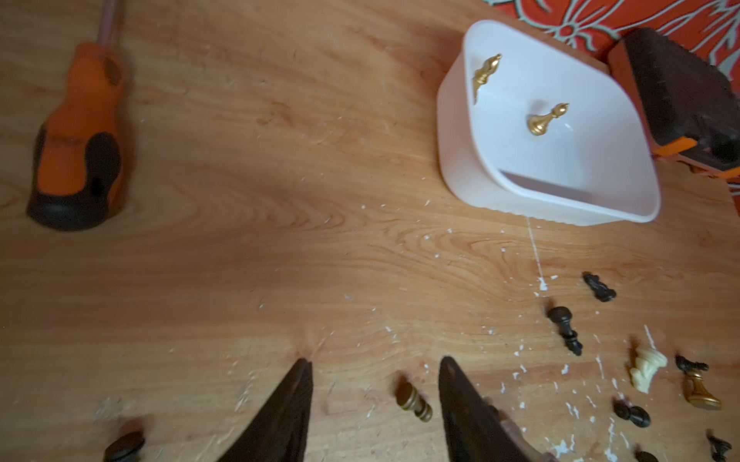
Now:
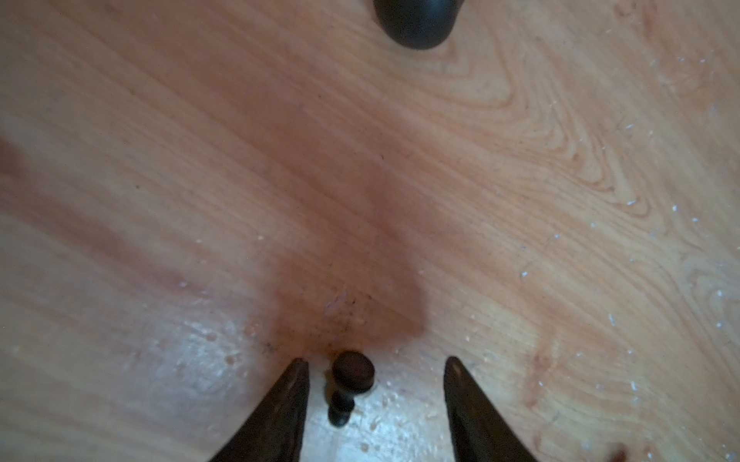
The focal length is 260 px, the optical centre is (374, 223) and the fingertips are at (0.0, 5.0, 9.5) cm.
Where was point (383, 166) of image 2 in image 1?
[110, 300]
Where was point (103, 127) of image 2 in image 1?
out of view
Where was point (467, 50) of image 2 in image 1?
[150, 199]
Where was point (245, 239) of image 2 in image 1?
out of view
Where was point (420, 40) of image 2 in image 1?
[83, 226]
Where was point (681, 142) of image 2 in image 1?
[348, 167]
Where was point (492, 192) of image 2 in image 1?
[210, 271]
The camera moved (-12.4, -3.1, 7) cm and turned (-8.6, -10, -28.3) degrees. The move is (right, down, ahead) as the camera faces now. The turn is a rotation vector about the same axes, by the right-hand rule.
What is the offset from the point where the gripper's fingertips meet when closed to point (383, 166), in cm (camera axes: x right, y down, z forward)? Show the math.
Same point in image 1: (110, 300)
Lens distortion: small
Without the rotation = (110, 300) rotated by (8.6, 10, 28.3) degrees = (192, 148)
Parallax in x = 192 − 383 = -191 px
Pixels from centre = 192 − 374 = -182 px
Depth = (focal length × move right − pixels from centre × move ahead) / parallax = (260 × (-12.4) − (-182) × 7) / (-191) = (-3224 − (-1274)) / (-191) = -1950 / (-191) = 10.2 cm
Right of the camera = (x − centre x) × depth / focal length = (383 − 374) × 10.2 / 260 = 0.4 cm
Down from the camera = (y − centre y) × depth / focal length = (166 − 223) × 10.2 / 260 = -2.2 cm
From the fingertips = (right, down, depth) − fingertips = (0.4, -2.2, 10.2) − (0.0, 5.0, 9.5) = (0.4, -7.2, 0.7) cm
Is that point where the fingertips would close? no
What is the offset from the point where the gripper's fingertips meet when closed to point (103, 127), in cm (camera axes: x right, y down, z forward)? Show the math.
Same point in image 1: out of view, so can't triangulate
Depth ≈ 7.9 cm
Right of the camera ≈ -8.3 cm
Down from the camera ≈ -2.7 cm
From the fingertips = (right, down, depth) − fingertips = (-8.3, -2.7, 7.9) − (0.0, 5.0, 9.5) = (-8.3, -7.7, -1.6) cm
Is that point where the fingertips would close? no
